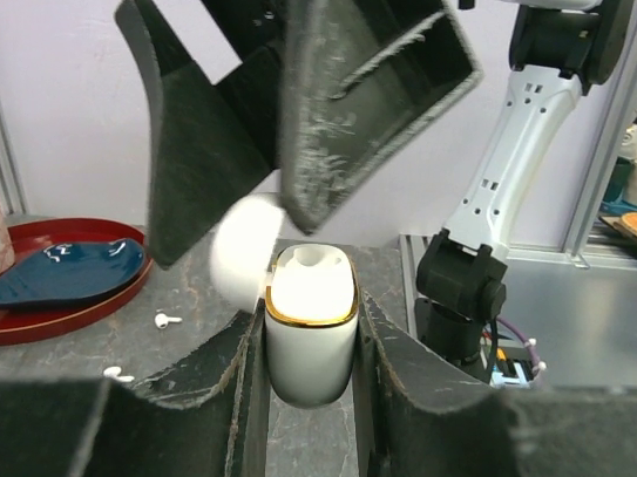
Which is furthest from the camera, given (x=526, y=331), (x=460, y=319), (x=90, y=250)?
(x=90, y=250)

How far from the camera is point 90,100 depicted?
0.77 m

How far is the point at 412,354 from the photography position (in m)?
0.09

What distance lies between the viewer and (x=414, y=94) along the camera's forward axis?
147 mm

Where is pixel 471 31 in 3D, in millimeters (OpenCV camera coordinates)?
(223, -304, 670)

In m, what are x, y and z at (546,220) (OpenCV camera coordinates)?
(0.387, -0.030, 0.777)

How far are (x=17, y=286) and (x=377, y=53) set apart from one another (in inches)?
23.95

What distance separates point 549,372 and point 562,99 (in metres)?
0.31

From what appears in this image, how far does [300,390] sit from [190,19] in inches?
28.29

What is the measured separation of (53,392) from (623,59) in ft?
2.67

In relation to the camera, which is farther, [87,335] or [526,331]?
[526,331]

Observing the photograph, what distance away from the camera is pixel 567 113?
45.2 cm

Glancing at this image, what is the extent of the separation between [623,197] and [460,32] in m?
1.03

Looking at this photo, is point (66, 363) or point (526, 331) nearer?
point (66, 363)

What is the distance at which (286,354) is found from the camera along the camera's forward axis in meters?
0.10

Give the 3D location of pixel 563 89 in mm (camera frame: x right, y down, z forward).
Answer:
(234, -142, 435)

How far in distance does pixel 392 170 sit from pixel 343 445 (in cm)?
47.4

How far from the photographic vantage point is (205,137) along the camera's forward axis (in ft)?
0.68

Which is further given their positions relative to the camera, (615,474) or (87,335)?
(87,335)

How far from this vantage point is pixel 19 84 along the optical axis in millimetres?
771

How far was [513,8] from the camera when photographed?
65.2cm

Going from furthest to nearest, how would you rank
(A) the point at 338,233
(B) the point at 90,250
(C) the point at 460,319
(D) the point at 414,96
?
(A) the point at 338,233 > (B) the point at 90,250 > (C) the point at 460,319 > (D) the point at 414,96

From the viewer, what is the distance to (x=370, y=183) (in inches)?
31.03
